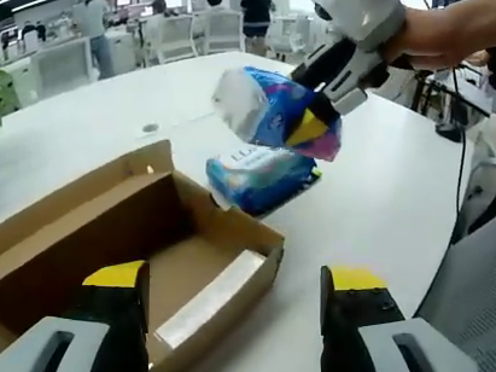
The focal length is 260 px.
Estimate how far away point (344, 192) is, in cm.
38.2
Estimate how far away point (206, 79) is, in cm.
86.2
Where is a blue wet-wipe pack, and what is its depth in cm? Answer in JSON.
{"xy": [263, 105], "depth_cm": 21.6}
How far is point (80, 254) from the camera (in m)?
0.226
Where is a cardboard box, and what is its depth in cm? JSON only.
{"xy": [133, 210], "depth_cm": 26.7}
